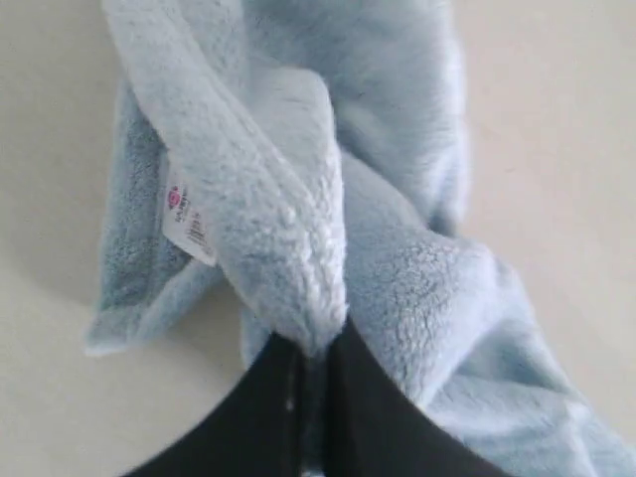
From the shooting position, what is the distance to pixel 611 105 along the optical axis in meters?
0.26

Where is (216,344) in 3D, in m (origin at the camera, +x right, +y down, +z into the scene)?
(-0.042, 0.053, 0.207)

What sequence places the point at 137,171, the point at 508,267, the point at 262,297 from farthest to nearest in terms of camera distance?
the point at 508,267 → the point at 137,171 → the point at 262,297

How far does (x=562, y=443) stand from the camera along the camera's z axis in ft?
0.79

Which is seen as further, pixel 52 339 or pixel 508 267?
pixel 508 267

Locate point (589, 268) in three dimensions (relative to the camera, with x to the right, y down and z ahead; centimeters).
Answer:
(14.4, 2.6, 26.1)

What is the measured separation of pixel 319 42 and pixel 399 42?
34 mm

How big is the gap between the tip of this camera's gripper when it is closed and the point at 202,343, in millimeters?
100

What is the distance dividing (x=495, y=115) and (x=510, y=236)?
6.0 centimetres

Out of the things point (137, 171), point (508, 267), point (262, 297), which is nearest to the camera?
point (262, 297)

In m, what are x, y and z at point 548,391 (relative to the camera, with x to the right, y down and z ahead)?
(0.113, 0.084, 0.242)

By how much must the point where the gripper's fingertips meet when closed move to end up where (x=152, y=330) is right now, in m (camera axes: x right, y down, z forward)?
(-0.065, 0.013, 0.077)

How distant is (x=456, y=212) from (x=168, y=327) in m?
0.14

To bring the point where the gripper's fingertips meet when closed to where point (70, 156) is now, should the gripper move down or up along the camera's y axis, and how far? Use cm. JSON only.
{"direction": "up", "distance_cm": 5.6}

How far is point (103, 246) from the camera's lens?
19.0 cm

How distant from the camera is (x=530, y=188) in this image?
0.25 metres

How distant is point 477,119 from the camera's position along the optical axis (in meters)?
0.24

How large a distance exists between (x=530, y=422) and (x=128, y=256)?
7.80 inches

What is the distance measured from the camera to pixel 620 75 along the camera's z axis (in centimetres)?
26.5

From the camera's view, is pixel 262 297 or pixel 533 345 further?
pixel 533 345

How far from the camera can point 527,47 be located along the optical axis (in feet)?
0.81

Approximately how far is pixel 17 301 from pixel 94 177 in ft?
0.18

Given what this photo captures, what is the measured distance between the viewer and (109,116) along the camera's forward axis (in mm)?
193

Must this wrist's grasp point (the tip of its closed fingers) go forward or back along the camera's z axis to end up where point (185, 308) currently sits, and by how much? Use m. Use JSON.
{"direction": "forward", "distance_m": 0.080}

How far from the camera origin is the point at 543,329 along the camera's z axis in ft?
0.83

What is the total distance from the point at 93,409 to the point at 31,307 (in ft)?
0.15

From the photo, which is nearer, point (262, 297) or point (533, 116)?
point (262, 297)
